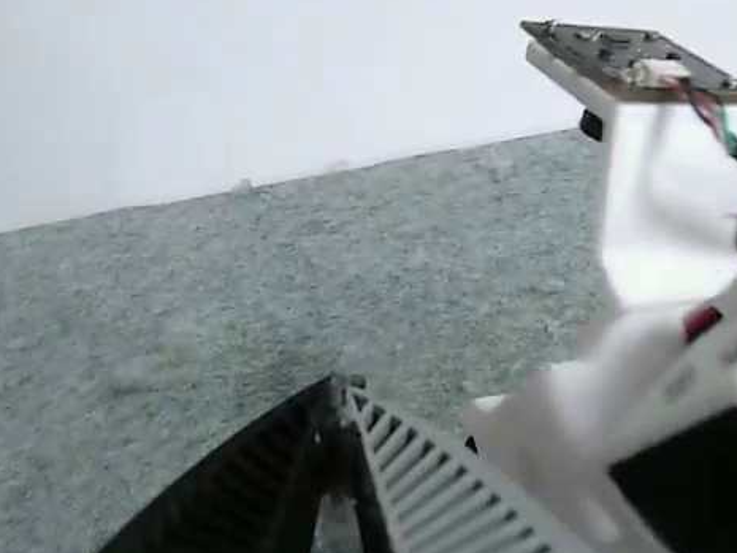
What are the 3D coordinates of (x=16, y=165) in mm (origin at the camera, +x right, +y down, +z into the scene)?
(-218, -69, 449)

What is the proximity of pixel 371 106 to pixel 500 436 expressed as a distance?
33.7 cm

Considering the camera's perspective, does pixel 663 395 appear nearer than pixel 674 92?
Yes

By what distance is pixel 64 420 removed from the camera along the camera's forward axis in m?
0.315

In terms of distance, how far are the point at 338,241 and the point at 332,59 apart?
117 mm

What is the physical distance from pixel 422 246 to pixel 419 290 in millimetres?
40

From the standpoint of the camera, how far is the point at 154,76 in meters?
0.430

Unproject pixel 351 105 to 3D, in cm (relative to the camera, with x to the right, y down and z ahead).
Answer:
(-1.1, -10.9, 45.6)

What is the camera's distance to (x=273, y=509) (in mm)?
100

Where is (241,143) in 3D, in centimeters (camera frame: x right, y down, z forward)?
(-8.1, -8.5, 46.0)

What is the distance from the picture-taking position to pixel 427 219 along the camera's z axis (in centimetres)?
41.1

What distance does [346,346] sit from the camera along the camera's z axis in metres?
0.330

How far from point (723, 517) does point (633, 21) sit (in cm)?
41.7

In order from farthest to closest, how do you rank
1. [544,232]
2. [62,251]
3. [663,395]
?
[62,251], [544,232], [663,395]

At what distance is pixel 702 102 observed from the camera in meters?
0.137

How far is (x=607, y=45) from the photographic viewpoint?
154 millimetres

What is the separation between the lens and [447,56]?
44.8cm

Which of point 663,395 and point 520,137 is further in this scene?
point 520,137

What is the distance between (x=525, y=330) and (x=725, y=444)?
22.3cm

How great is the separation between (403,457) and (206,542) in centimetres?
3.6

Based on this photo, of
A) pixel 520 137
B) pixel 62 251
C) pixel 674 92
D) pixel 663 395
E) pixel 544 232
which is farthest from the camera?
pixel 520 137

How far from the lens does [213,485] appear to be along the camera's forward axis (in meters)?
0.106

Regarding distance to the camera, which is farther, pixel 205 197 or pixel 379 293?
pixel 205 197
